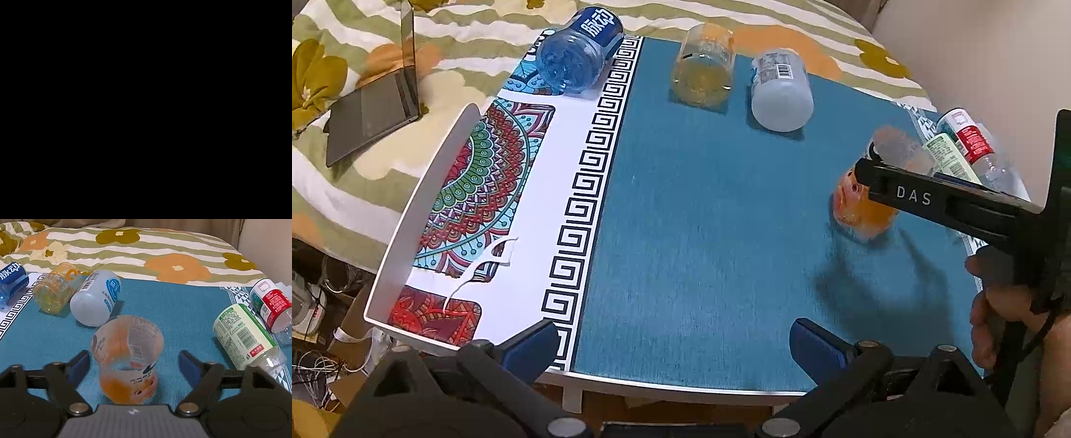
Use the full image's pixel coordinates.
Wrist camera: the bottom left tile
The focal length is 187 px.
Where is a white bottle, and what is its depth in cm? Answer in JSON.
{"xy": [96, 302], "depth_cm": 24.2}
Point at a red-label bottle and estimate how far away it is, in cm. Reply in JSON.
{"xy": [274, 305], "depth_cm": 24.6}
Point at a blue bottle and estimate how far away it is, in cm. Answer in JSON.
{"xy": [5, 287], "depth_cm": 28.0}
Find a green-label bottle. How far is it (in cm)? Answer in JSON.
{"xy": [248, 337], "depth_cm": 18.7}
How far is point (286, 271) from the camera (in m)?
0.713
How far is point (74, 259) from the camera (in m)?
0.872
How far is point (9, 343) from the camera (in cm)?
24.1
